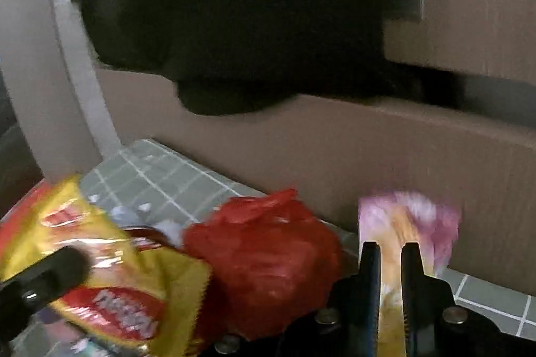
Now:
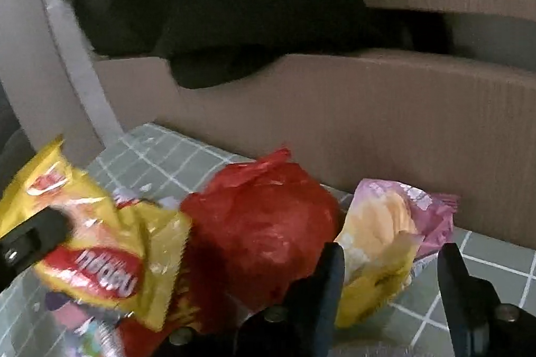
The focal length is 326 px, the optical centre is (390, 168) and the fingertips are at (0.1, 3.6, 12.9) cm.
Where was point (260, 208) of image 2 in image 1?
[268, 248]
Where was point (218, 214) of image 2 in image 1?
[224, 250]
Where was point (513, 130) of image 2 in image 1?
[515, 185]
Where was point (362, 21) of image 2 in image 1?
[378, 71]
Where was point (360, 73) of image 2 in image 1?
[371, 121]
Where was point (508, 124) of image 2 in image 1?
[510, 180]
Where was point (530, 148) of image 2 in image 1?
[530, 202]
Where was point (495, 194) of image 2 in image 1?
[492, 242]
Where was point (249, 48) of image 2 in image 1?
[261, 84]
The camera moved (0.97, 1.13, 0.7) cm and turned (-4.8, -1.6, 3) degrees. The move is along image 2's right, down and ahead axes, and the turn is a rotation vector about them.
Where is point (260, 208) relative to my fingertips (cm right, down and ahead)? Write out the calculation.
In image 1: (268, 248)
Lens distortion: small
With the camera's turn undone = (268, 248) rotated by (4.8, 1.6, -3) degrees = (284, 225)
Parallax in x = 284 - 260 = 24 px
Pixels from centre = 284 - 390 = -106 px
Depth = (focal length * move right - pixels from centre * move ahead) / parallax = (326 * 0.97 - (-106) * 0.7) / 24 = (316.22 - (-74.2)) / 24 = 390.42 / 24 = 16.3 cm
Right of the camera: about -6.8 cm
Down from the camera: about 2.1 cm
Offset = (right, down, depth) - fingertips = (-6.8, 2.1, 16.3) - (0.1, 3.6, 12.9) = (-6.9, -1.5, 3.4) cm
Would the fingertips close on that exact spot? no
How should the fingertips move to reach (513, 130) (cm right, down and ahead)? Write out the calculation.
In image 1: (515, 185)
Lens distortion: too large to triangulate
Depth by eye: about 15.4 cm
Right of the camera: about 6.2 cm
Down from the camera: about -1.9 cm
Offset = (right, down, depth) - fingertips = (6.2, -1.9, 15.4) - (0.1, 3.6, 12.9) = (6.1, -5.5, 2.5) cm
Would the fingertips close on that exact spot? no
